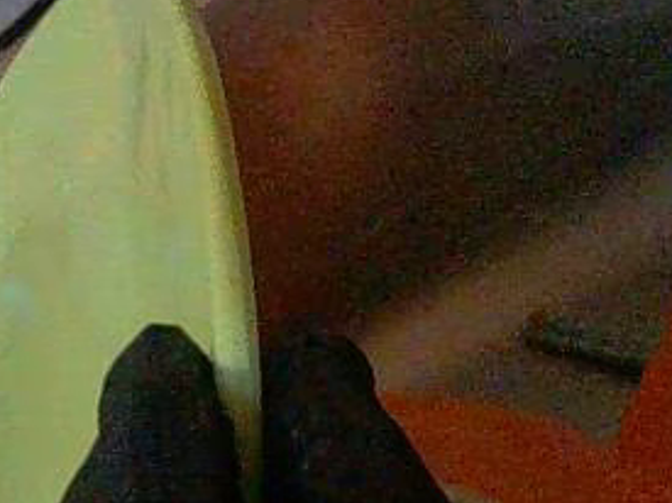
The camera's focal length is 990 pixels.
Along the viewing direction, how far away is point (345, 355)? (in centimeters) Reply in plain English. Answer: The scene depth at point (345, 355) is 9 centimeters.
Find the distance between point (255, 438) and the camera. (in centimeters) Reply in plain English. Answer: From where the picture was taken, point (255, 438) is about 8 centimeters away.
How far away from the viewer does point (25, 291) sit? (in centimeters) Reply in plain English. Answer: From the lens, point (25, 291) is about 19 centimeters away.
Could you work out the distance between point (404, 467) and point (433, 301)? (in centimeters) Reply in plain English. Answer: From point (404, 467) to point (433, 301) it is 34 centimeters.
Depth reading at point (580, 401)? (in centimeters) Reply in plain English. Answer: The camera is separated from point (580, 401) by 37 centimeters.
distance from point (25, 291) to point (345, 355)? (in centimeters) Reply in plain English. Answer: From point (25, 291) to point (345, 355) it is 12 centimeters.
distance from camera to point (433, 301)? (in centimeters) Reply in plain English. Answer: The camera sees point (433, 301) at a depth of 41 centimeters.
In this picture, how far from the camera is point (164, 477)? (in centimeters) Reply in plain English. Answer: Seen from the camera, point (164, 477) lies at a depth of 7 centimeters.
